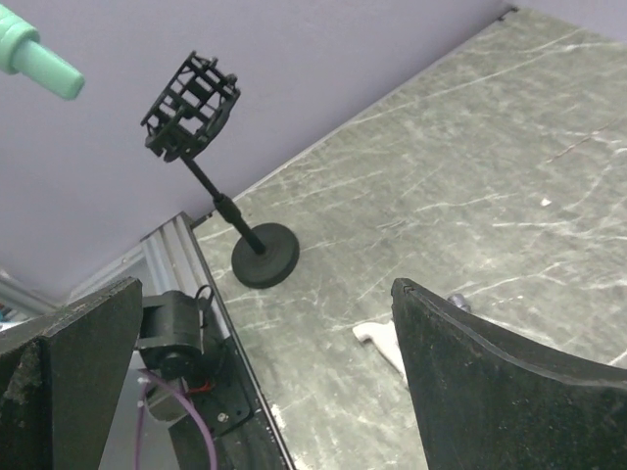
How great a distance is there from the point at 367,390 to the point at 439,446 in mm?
416

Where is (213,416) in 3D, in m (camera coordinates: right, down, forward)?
(-0.129, 0.232, 0.533)

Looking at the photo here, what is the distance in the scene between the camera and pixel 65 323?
0.095 m

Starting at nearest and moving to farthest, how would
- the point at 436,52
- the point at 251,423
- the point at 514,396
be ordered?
the point at 514,396 < the point at 251,423 < the point at 436,52

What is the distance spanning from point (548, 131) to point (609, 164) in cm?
9.1

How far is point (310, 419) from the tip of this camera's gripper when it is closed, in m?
0.409

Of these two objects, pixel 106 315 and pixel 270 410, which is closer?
pixel 106 315

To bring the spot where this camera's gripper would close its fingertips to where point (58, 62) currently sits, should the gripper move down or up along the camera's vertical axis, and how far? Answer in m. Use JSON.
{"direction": "up", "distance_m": 0.119}

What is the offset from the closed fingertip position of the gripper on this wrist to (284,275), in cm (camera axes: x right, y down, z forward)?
(-2.6, 4.1, 47.3)

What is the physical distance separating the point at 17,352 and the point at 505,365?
91 millimetres

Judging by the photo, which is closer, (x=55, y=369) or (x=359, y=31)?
(x=55, y=369)

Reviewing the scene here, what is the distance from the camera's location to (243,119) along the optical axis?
70.2cm

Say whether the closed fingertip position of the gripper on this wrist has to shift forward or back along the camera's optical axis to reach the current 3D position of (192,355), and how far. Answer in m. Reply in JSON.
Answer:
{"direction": "forward", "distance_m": 0.330}

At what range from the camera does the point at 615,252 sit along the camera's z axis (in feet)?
1.638

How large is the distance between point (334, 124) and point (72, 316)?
74.2 centimetres

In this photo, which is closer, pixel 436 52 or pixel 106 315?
pixel 106 315

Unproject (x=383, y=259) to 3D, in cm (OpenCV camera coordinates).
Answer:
(9.4, 3.4, 58.7)

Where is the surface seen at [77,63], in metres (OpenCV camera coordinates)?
(-0.311, -0.227, 0.534)

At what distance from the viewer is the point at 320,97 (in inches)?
29.27

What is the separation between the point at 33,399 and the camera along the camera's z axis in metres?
0.081

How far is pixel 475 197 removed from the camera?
59.3 cm

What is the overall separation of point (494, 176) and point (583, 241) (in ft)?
0.456

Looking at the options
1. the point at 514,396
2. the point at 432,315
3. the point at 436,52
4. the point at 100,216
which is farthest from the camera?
the point at 436,52

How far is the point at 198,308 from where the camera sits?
19.93 inches

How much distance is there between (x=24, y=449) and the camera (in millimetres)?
78

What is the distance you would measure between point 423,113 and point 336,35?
0.188 metres

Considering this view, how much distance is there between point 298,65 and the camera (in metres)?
0.684
